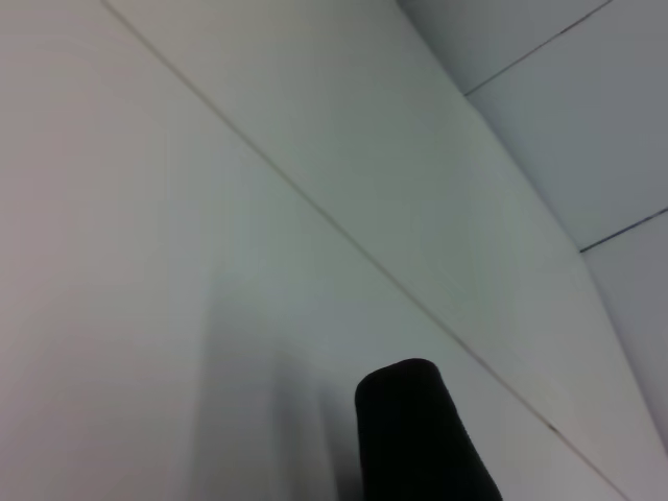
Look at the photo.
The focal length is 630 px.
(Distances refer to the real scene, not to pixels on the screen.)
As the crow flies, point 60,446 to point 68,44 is 14.5 centimetres.
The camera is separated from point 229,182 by 27.4 centimetres.
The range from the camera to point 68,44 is 22.8 centimetres.
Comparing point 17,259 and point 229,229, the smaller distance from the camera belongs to point 17,259.
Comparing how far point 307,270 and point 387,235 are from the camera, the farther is point 387,235.
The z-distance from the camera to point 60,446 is 15.2 centimetres.
